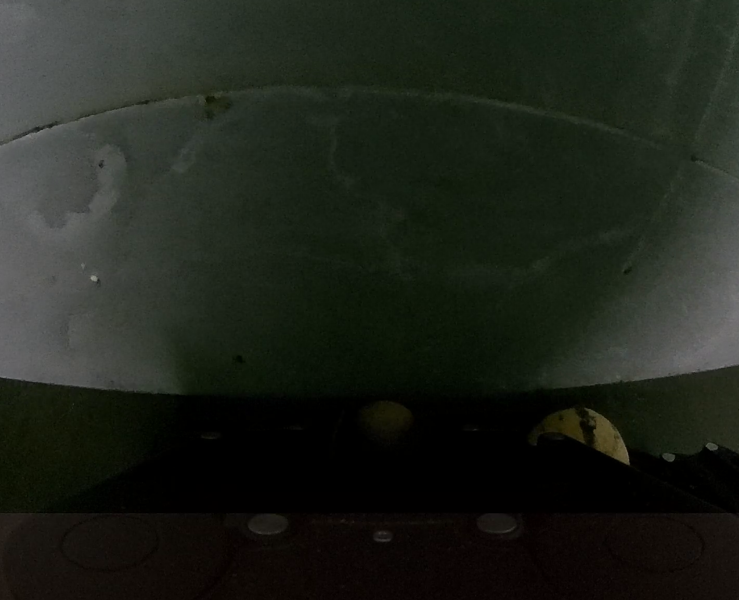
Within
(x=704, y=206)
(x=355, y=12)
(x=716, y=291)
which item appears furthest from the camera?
(x=716, y=291)

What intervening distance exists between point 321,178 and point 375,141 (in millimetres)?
18

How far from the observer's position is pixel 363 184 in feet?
0.336

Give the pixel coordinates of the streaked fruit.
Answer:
(584, 427)

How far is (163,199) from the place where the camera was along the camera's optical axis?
9.9 centimetres

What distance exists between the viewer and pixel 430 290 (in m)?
0.133

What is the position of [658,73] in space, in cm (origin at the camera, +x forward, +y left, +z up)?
(7.3, -7.9, 6.6)

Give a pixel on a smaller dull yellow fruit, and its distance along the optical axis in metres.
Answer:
[384, 422], 0.130 metres

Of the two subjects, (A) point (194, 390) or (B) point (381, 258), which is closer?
(B) point (381, 258)

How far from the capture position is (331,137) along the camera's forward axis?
92 millimetres

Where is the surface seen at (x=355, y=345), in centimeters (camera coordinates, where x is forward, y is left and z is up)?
(15.3, 0.5, -1.8)

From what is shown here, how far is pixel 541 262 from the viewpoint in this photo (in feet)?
0.412

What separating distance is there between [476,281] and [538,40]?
0.082m

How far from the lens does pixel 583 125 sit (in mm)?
88

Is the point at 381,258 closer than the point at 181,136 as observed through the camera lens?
No

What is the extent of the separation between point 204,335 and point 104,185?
0.235 feet

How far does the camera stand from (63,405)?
0.159m

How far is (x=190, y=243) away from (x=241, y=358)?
0.063 meters

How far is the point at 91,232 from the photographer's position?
0.338 ft
